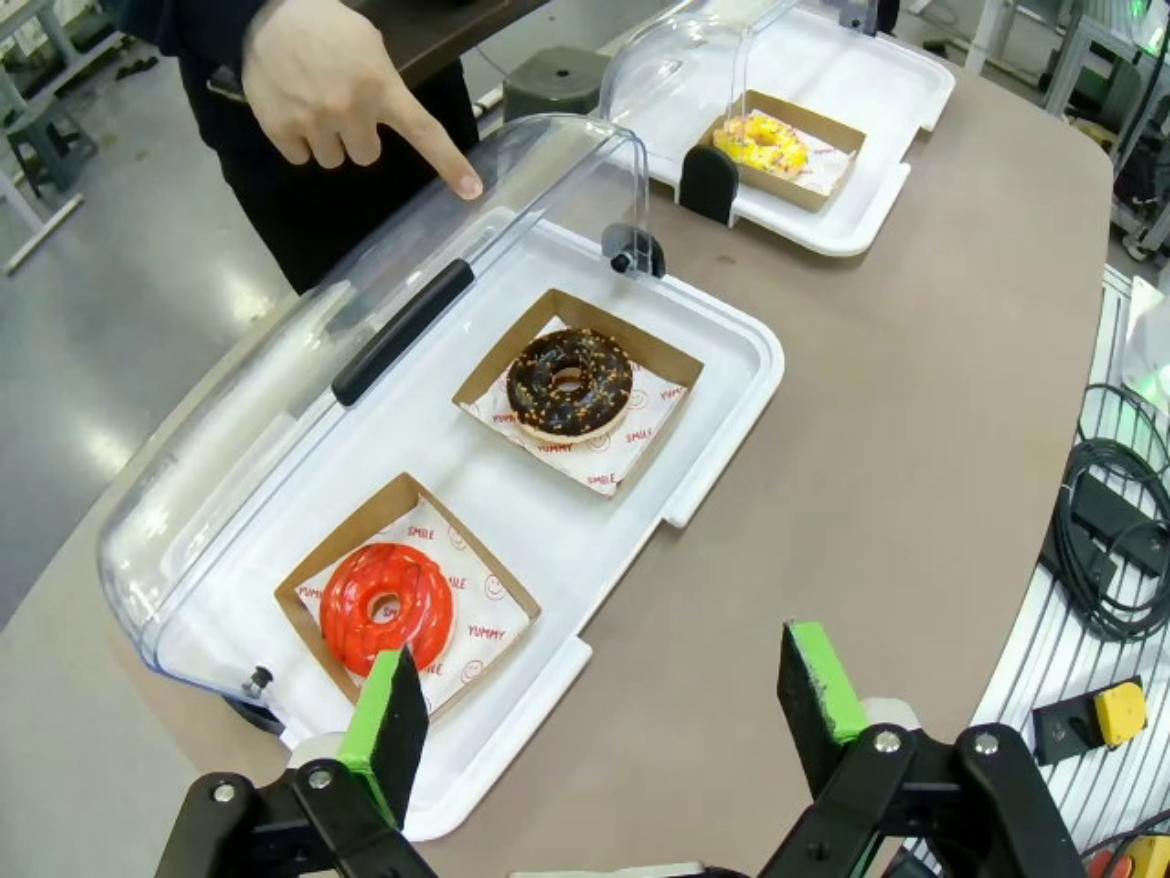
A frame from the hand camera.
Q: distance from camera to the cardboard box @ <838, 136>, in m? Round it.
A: 0.62 m
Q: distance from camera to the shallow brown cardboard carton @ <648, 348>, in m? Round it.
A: 0.51 m
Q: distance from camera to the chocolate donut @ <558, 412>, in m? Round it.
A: 0.47 m
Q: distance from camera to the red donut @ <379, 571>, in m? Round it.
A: 0.42 m
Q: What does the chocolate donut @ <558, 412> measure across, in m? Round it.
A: 0.09 m
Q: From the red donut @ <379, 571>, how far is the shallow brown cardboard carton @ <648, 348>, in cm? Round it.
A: 26 cm
